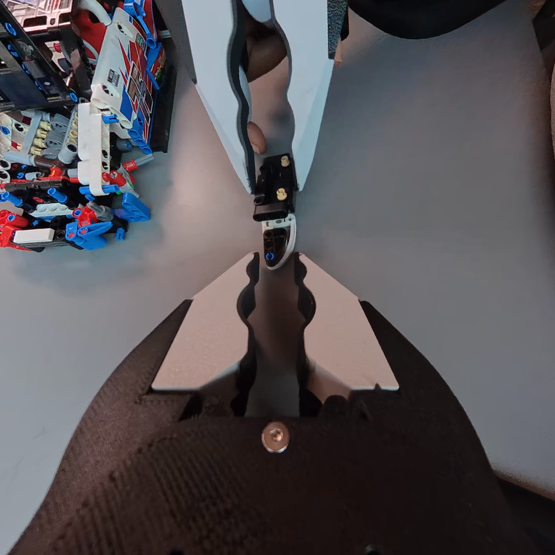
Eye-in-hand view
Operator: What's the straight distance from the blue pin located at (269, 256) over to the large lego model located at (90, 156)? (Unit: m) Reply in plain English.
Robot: Measured point to point, the blue pin located at (269, 256) and the large lego model located at (90, 156) are 0.134 meters apart.
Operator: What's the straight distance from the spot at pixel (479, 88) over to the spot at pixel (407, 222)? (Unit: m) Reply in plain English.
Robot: Measured point to point, the spot at pixel (479, 88) and the spot at pixel (407, 222) are 0.138 meters apart.
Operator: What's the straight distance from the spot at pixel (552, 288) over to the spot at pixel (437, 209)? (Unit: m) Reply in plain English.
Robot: Measured point to point, the spot at pixel (552, 288) and the spot at pixel (437, 209) are 0.078 meters apart.
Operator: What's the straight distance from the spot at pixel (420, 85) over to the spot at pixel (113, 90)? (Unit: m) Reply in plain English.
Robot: Measured point to point, the spot at pixel (420, 85) and the spot at pixel (113, 90) are 0.236 meters apart.
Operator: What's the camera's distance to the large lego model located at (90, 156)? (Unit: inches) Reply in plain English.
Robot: From the lens, the large lego model located at (90, 156) is about 6.0 inches away.
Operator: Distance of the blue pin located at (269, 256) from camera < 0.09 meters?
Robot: No.
